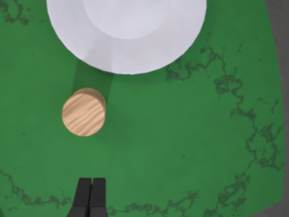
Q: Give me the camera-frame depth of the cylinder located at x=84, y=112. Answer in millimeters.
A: Around 216 mm
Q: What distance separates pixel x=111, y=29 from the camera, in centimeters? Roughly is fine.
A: Around 24 cm
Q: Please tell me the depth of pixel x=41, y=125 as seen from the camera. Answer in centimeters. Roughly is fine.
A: Around 26 cm
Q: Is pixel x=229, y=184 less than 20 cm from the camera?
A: No
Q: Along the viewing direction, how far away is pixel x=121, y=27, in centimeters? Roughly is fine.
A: Around 24 cm
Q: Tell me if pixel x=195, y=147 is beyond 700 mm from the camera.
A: No
